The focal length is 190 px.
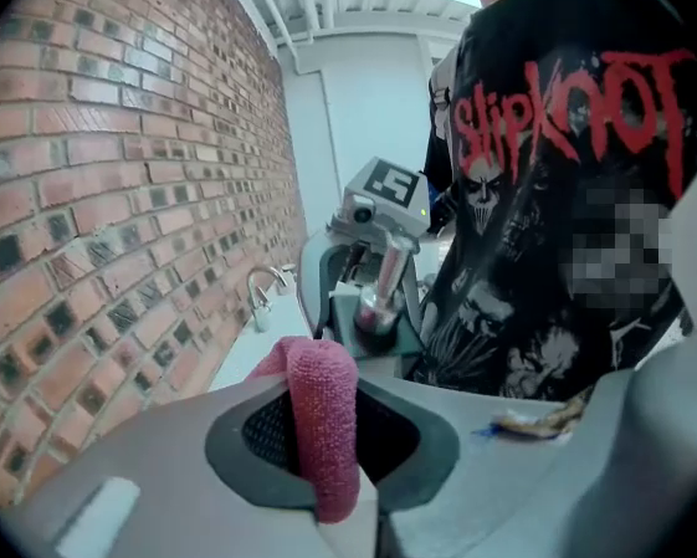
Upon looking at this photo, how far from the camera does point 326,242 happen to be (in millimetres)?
171

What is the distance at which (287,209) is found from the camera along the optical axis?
1253mm

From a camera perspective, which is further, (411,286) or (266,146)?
(266,146)

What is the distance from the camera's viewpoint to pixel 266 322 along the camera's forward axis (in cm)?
64.3

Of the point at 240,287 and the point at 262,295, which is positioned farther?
the point at 262,295

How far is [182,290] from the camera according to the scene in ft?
1.19

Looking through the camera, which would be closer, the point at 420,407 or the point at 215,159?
the point at 420,407

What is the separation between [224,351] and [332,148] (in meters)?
1.73

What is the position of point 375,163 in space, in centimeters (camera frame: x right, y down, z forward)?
(3.0, -12.5, 18.3)

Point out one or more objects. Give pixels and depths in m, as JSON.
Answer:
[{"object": "pink cloth", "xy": [322, 425], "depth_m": 0.071}]

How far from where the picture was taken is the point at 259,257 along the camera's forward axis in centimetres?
80.0

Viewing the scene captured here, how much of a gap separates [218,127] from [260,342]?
0.78m

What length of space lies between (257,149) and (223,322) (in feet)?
2.81

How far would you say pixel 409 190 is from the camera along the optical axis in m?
0.18

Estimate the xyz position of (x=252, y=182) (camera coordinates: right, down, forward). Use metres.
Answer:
(-0.443, -0.452, 0.753)

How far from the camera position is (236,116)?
0.57 meters

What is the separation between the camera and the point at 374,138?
1.44 meters

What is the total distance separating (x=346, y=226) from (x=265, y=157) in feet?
3.47
